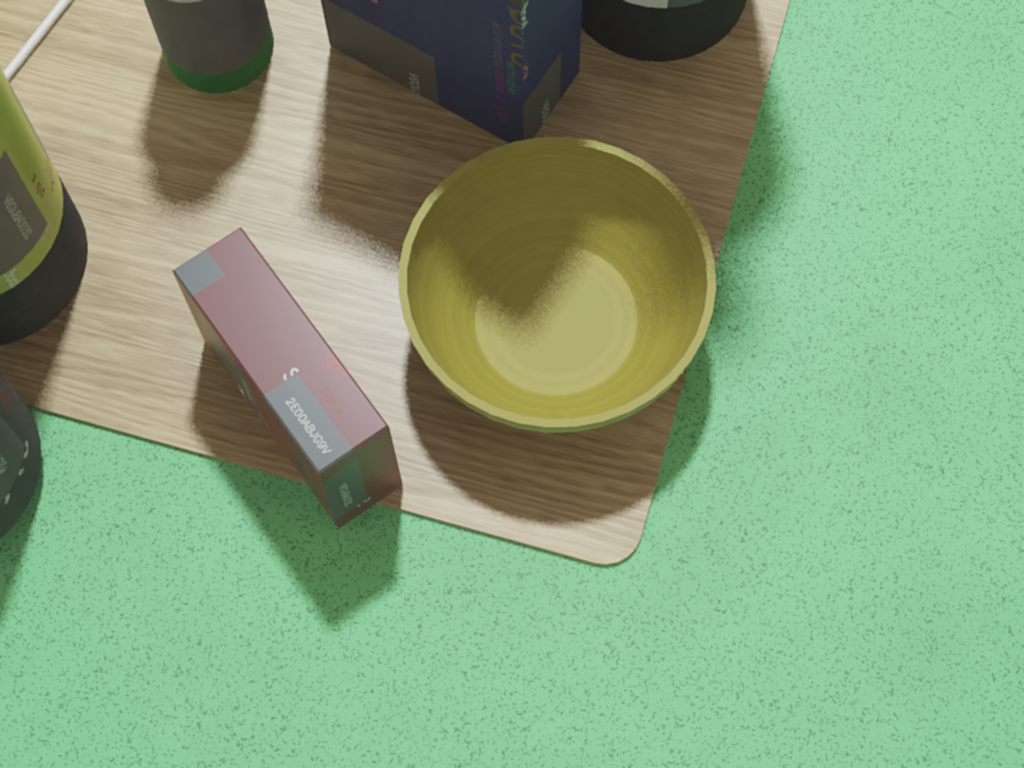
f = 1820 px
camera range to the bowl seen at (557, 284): 70 cm
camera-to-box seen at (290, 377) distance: 62 cm
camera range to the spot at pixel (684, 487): 67 cm
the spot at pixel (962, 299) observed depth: 70 cm
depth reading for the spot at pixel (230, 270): 63 cm
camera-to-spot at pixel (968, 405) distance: 68 cm
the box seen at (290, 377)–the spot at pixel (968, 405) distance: 26 cm
